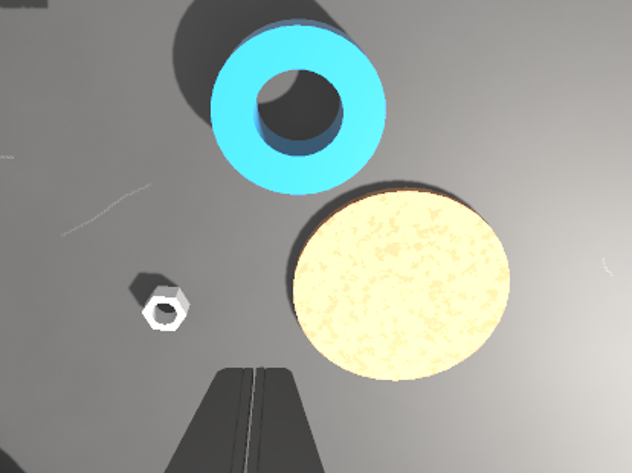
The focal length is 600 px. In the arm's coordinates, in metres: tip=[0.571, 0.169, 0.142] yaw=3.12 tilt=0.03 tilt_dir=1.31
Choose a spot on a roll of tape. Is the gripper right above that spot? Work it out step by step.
Roll of tape: at (286, 154)
Spot straight below the gripper: (271, 209)
Offset right in the image ≈ 0.006 m
Offset up in the image ≈ 0.030 m
Image right, in the arm's axes = (cos(yaw), sin(yaw)) = (cos(3.12), sin(3.12)) = (-1.000, 0.022)
Image up, in the arm's axes = (-sin(yaw), cos(yaw)) = (-0.022, -1.000)
Move = offset right × image right + offset up × image up = 0.006 × (-1.000, 0.022) + 0.030 × (-0.022, -1.000) = (-0.007, -0.030) m
Target = tip + move = (0.571, 0.169) + (-0.007, -0.030) = (0.564, 0.139) m
Distance to move = √((-0.007)² + (-0.030)²) = 0.031 m
Lined up (within 0.02 m)? 0.031 ≥ 0.02, so no
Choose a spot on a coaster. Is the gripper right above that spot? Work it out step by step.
Coaster: at (400, 284)
Spot straight below the gripper: (271, 209)
Offset right in the image ≈ 0.054 m
Offset up in the image ≈ -0.033 m
Image right, in the arm's axes = (cos(yaw), sin(yaw)) = (cos(3.12), sin(3.12)) = (-1.000, 0.022)
Image up, in the arm's axes = (-sin(yaw), cos(yaw)) = (-0.022, -1.000)
Move = offset right × image right + offset up × image up = 0.054 × (-1.000, 0.022) + (-0.033) × (-0.022, -1.000) = (-0.053, 0.034) m
Target = tip + move = (0.571, 0.169) + (-0.053, 0.034) = (0.518, 0.203) m
Distance to move = √((-0.053)² + 0.034²) = 0.063 m
Lined up (within 0.02 m)? 0.063 ≥ 0.02, so no
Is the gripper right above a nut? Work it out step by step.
Nut: at (162, 318)
Spot straight below the gripper: (271, 209)
Offset right in the image ≈ -0.047 m
Offset up in the image ≈ -0.049 m
Image right, in the arm's axes = (cos(yaw), sin(yaw)) = (cos(3.12), sin(3.12)) = (-1.000, 0.022)
Image up, in the arm's axes = (-sin(yaw), cos(yaw)) = (-0.022, -1.000)
Move = offset right × image right + offset up × image up = -0.047 × (-1.000, 0.022) + (-0.049) × (-0.022, -1.000) = (0.048, 0.048) m
Target = tip + move = (0.571, 0.169) + (0.048, 0.048) = (0.619, 0.217) m
Distance to move = √(0.048² + 0.048²) = 0.068 m
Lined up (within 0.02 m)? 0.068 ≥ 0.02, so no
